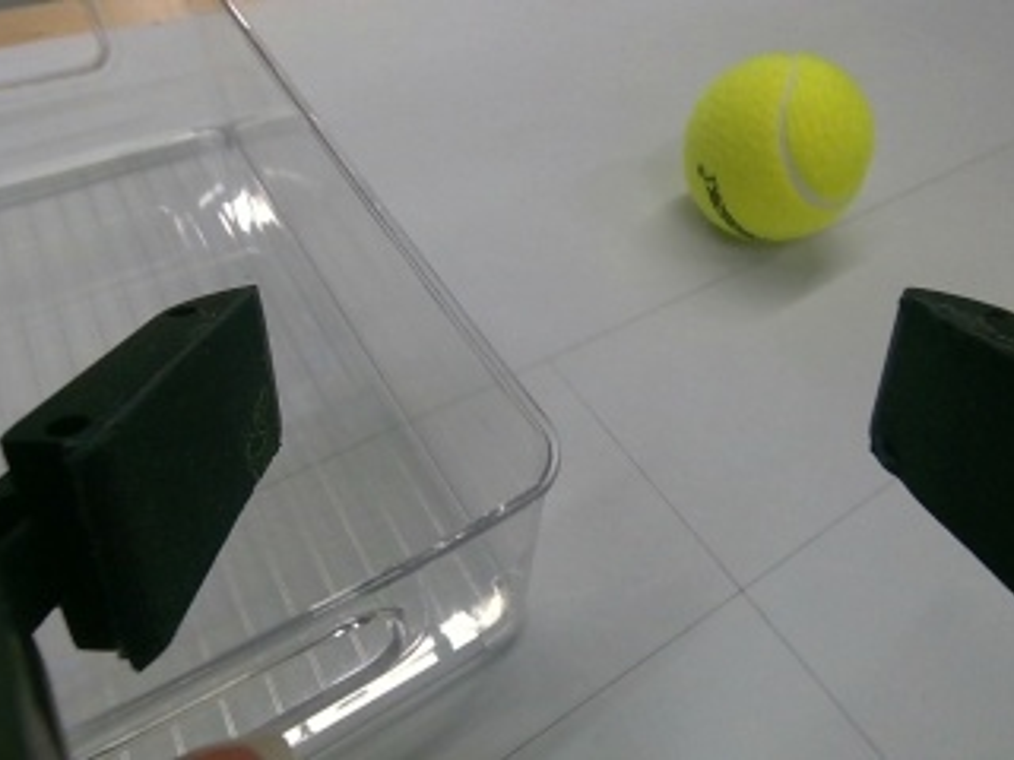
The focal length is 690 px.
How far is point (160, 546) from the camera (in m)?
0.070
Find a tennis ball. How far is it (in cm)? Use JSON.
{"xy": [777, 150], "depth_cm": 22.6}
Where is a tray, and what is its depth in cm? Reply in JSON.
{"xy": [109, 178], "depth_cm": 26.8}
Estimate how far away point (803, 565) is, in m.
0.187
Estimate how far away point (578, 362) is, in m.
0.226
